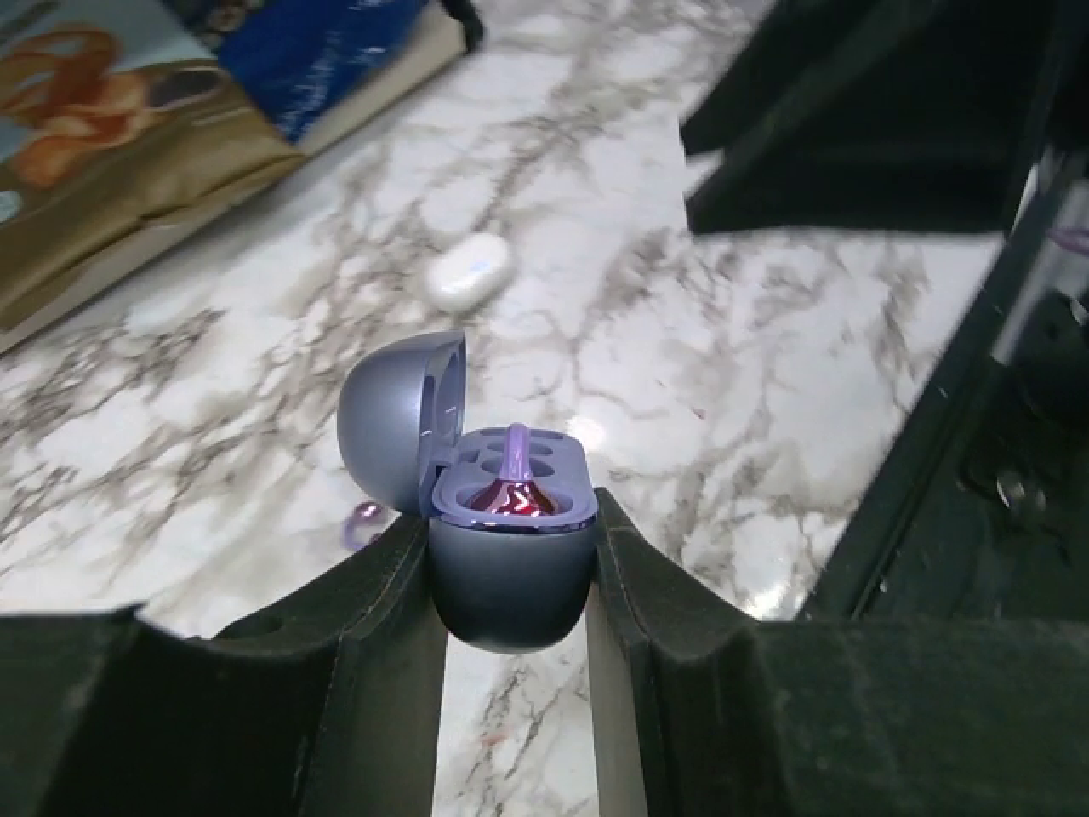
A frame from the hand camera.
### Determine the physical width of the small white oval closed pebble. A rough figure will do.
around 4 cm

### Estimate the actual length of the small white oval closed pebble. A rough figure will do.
around 7 cm

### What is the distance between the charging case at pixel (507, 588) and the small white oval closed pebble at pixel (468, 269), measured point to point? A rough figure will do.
around 35 cm

